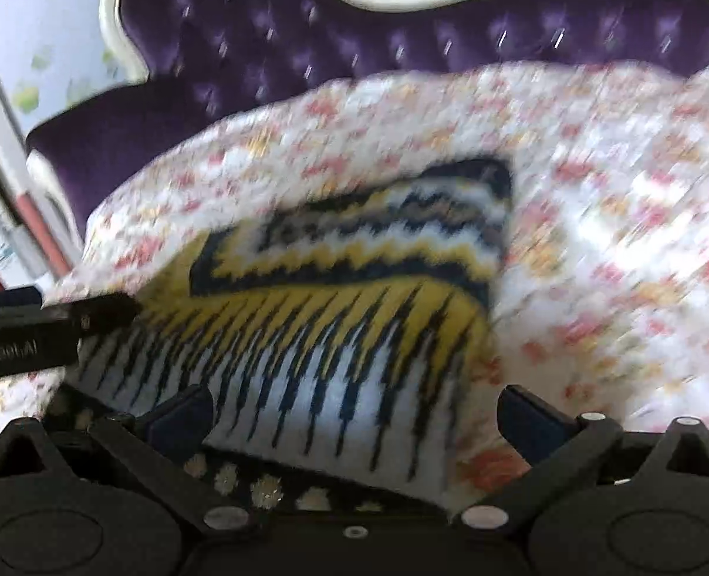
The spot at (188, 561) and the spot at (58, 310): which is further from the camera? spot at (58, 310)
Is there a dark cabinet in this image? no
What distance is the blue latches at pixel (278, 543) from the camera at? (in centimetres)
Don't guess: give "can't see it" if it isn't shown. can't see it
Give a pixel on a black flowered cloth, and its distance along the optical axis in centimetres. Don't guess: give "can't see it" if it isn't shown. (259, 485), 12.7 cm
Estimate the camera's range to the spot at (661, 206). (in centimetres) 24.6
